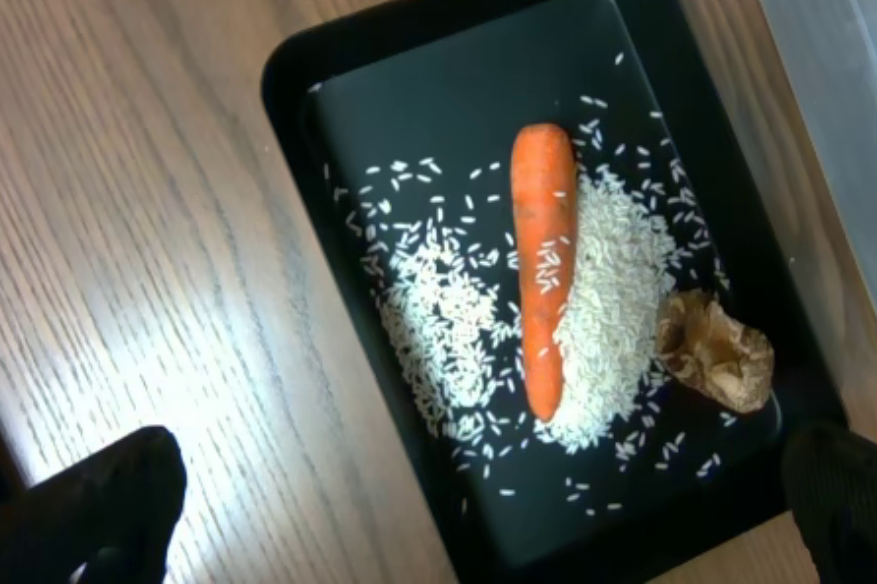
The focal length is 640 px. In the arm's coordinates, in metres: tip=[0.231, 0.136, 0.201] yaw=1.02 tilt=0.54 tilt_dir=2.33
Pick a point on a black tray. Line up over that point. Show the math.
Black tray: pixel (413, 81)
Spot straight below the gripper: (417, 329)
Gap right in the image ≈ -0.004 m
Gap up in the image ≈ 0.119 m
Image right, in the arm's axes = (cos(yaw), sin(yaw)) = (cos(1.02), sin(1.02)) = (0.523, 0.852)
Image up, in the arm's axes = (-sin(yaw), cos(yaw)) = (-0.852, 0.523)
Move = gap right × image right + gap up × image up = -0.004 × (0.523, 0.852) + 0.119 × (-0.852, 0.523) = (-0.103, 0.059) m
Goal = tip + move = (0.231, 0.136) + (-0.103, 0.059) = (0.128, 0.195) m
Length of the move = √((-0.103)² + 0.059²) = 0.119 m
Lined up before moving (within 0.02 m)? 0.119 ≥ 0.02, so no
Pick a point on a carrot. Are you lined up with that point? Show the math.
Carrot: pixel (545, 170)
Spot straight below the gripper: (417, 329)
Gap right in the image ≈ 0.055 m
Gap up in the image ≈ 0.074 m
Image right, in the arm's axes = (cos(yaw), sin(yaw)) = (cos(1.02), sin(1.02)) = (0.523, 0.852)
Image up, in the arm's axes = (-sin(yaw), cos(yaw)) = (-0.852, 0.523)
Move = gap right × image right + gap up × image up = 0.055 × (0.523, 0.852) + 0.074 × (-0.852, 0.523) = (-0.034, 0.086) m
Goal = tip + move = (0.231, 0.136) + (-0.034, 0.086) = (0.197, 0.222) m
Length of the move = √((-0.034)² + 0.086²) = 0.092 m
Lined up (within 0.02 m)? 0.092 ≥ 0.02, so no
